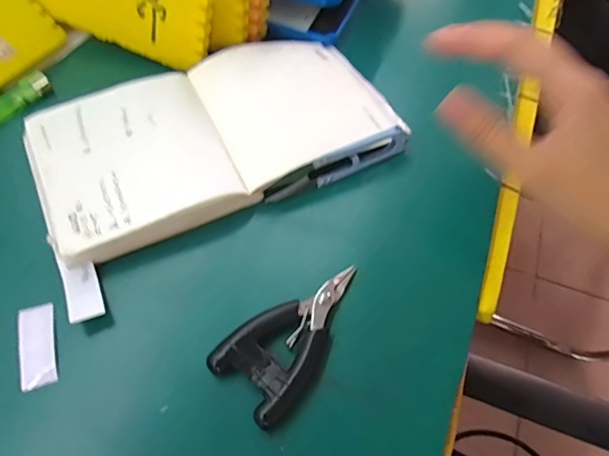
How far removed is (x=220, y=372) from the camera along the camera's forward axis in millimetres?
250

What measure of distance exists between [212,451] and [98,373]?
7.7 cm

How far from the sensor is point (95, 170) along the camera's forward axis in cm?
30.2

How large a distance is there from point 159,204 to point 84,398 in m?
0.115

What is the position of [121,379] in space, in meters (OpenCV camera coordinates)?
(-0.099, 0.082, 0.257)

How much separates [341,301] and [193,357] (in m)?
0.089

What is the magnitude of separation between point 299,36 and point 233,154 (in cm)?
13.9

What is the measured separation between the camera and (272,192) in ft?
1.027

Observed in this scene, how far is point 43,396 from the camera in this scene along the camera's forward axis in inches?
9.78

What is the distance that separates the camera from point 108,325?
277 millimetres

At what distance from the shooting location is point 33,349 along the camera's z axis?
258mm

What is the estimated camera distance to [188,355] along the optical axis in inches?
10.33

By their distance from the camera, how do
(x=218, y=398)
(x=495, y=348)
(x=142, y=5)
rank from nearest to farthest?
(x=218, y=398), (x=142, y=5), (x=495, y=348)

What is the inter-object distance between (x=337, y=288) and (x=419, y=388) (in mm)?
70

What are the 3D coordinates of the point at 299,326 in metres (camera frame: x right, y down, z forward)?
(-0.003, 0.055, 0.263)

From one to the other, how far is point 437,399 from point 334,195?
141 millimetres

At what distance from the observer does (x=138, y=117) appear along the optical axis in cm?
32.4

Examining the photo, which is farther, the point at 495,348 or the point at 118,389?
the point at 495,348

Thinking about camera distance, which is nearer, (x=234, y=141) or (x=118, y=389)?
(x=118, y=389)

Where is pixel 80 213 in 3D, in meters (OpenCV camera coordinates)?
(-0.135, -0.009, 0.285)

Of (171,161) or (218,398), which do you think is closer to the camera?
(218,398)

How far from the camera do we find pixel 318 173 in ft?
1.031

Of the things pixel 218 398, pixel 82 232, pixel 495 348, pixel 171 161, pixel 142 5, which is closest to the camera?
pixel 218 398
